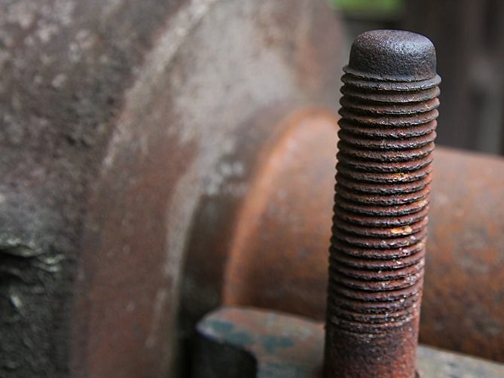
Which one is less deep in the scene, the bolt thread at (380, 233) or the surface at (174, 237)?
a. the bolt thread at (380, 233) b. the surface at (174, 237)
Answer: a
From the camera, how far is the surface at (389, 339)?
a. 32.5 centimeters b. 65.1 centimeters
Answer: a
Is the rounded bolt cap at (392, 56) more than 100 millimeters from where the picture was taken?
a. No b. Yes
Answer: b
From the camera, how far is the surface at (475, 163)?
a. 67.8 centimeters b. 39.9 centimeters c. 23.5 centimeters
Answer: b
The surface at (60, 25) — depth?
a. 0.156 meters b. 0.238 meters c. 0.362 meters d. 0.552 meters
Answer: c
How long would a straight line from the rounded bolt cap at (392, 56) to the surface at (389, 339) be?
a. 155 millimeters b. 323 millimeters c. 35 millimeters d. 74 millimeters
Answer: d
